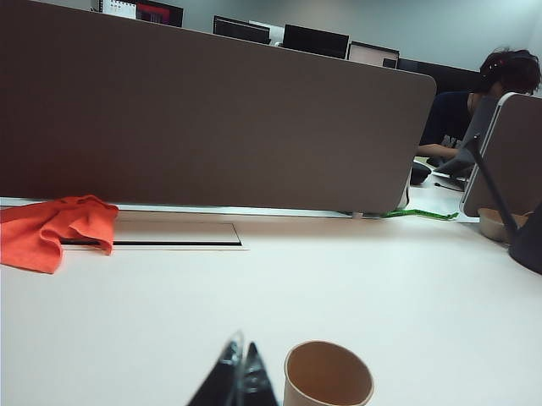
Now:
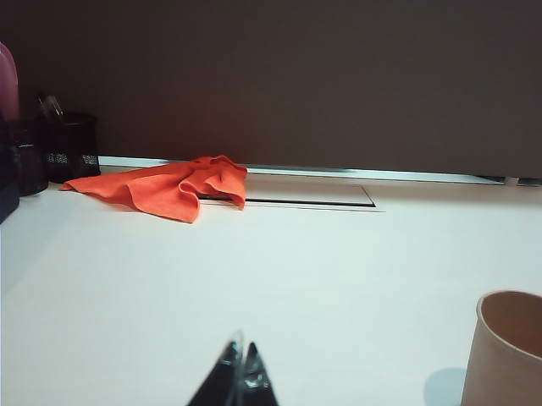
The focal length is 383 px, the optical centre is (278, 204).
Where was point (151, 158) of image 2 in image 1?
[9, 197]
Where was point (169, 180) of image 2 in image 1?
[29, 225]
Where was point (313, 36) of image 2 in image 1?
[183, 88]
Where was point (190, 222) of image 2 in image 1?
[51, 272]
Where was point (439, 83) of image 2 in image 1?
[297, 135]
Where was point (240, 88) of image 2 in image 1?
[109, 130]
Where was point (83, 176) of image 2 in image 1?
out of view
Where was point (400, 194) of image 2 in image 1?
[265, 230]
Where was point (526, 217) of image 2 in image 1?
[363, 250]
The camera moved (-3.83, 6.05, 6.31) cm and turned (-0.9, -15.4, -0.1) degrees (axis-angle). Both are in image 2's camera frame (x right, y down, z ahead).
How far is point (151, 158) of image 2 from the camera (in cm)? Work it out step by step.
In image 1: (9, 197)
Lens distortion: small
With the camera's turn undone = (9, 197) rotated by (0.9, 15.4, 0.1) degrees = (141, 192)
Disparity in y = 192 − 158 = 34 px
Pixels from centre = 192 − 204 = -12 px
Depth = (focal length × move down − pixels from centre × move ahead) / disparity = (383 × 6.05 − (-12) × 6.31) / 34 = (2317.15 − (-75.72)) / 34 = 2392.87 / 34 = 70.4 cm
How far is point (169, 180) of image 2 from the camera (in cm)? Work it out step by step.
In image 1: (29, 225)
Lens distortion: small
With the camera's turn undone = (29, 225) rotated by (0.9, 15.4, 0.1) degrees = (156, 216)
Disparity in y = 216 − 180 = 36 px
Pixels from centre = 216 − 204 = 12 px
Depth = (focal length × move down − pixels from centre × move ahead) / disparity = (383 × 6.05 − 12 × 6.31) / 36 = (2317.15 − 75.72) / 36 = 2241.43 / 36 = 62.3 cm
